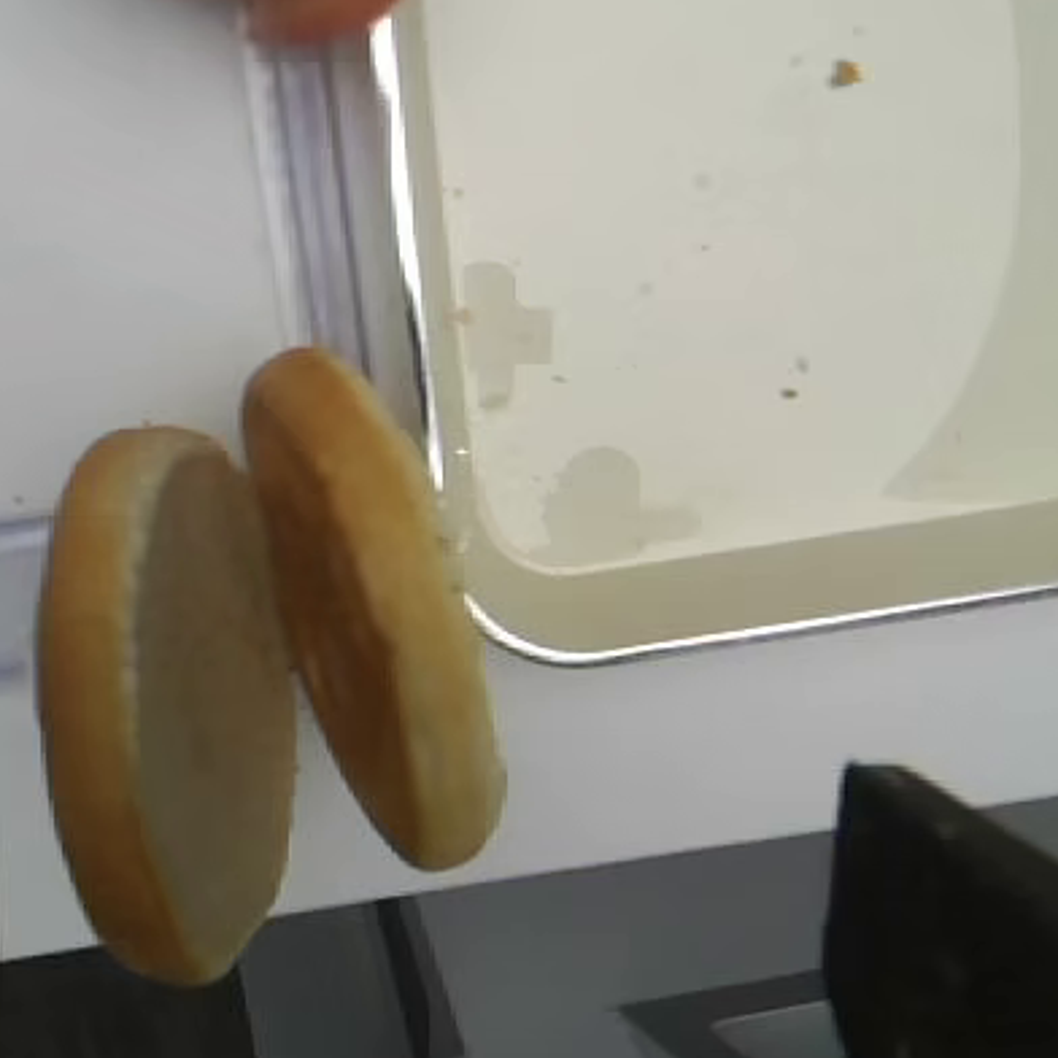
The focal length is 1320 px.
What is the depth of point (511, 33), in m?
0.241
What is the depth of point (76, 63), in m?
0.238
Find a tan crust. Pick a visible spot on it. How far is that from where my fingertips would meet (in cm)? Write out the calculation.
Where the fingertips would meet: pixel (413, 867), depth: about 12.1 cm
Tan crust: pixel (379, 624), depth: about 18.5 cm
Ahead = object depth - fingertip depth = 18.5 - 12.1 = 6.4 cm
Right of the fingertips: about -0.4 cm
Down from the fingertips: about -1.9 cm
Straight-line distance = sqrt(ahead^2 + right^2 + down^2) = sqrt(6.4^2 + (-0.4)^2 + (-1.9)^2) = 6.7 cm
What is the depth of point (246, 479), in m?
0.245
